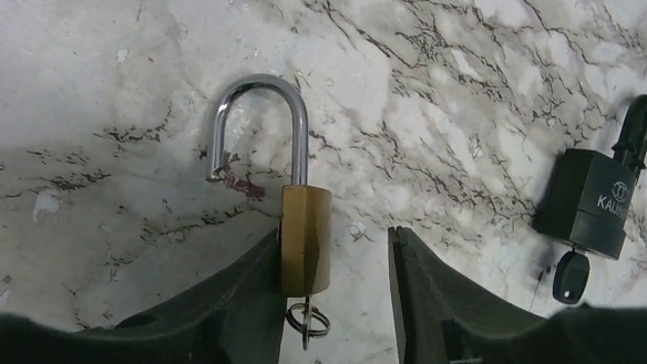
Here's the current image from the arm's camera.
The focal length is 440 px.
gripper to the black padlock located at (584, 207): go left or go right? Right.
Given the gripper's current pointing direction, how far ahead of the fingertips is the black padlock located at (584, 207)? 46 millimeters.
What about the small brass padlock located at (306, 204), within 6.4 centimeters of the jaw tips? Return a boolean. True
